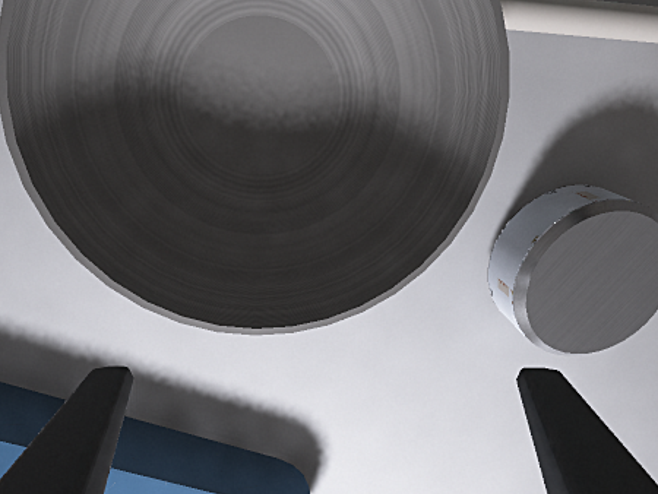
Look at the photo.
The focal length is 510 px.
what is distance between the spot at pixel [218, 91] and the marker @ [600, 18]
Reply in plain English.
=> Close to 16.8 cm.
what is distance between the bowl @ [253, 92] and the can @ [581, 269]
Reply in plain English.
=> Close to 17.3 cm.
what is distance between the spot at pixel [239, 390] and the spot at pixel [148, 291]
Reply in plain English.
=> Close to 11.1 cm.
